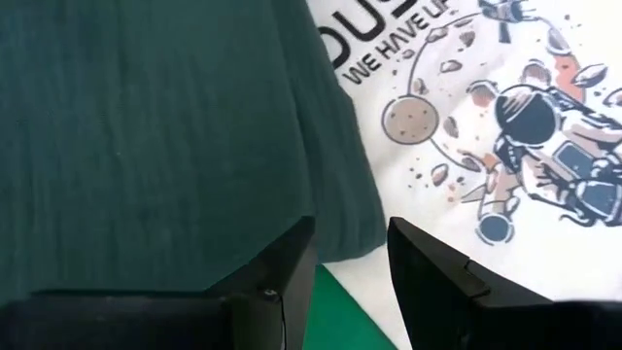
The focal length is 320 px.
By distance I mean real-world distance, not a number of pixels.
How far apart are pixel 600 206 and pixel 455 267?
17.1cm

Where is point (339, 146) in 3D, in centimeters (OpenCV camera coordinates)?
(1.5, -1.9, 18.3)

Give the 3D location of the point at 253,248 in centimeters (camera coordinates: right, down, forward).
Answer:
(-3.3, 3.8, 17.3)

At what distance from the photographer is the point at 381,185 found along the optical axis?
182mm

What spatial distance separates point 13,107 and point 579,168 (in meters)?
0.336

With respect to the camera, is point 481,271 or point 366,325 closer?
point 481,271

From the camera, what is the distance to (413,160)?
18.5cm

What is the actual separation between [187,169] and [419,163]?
5.31 inches

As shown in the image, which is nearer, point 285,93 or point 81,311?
point 81,311

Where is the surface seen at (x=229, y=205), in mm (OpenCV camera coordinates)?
(-47, 15, 177)

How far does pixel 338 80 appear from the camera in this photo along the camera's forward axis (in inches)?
7.64

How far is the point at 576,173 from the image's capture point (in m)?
0.181

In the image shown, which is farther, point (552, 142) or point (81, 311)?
point (552, 142)

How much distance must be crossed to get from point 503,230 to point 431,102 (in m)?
0.085

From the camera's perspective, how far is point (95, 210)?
177mm

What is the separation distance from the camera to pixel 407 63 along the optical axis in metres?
0.195

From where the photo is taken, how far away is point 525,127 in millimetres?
187

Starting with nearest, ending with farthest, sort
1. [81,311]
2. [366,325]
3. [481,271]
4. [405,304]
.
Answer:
[81,311]
[481,271]
[405,304]
[366,325]

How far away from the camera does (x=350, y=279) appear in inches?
6.80

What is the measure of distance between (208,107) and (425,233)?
0.145 meters

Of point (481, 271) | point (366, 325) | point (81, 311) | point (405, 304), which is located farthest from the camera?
point (366, 325)

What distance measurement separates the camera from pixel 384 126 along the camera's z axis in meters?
0.189

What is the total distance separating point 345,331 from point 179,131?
14.6cm
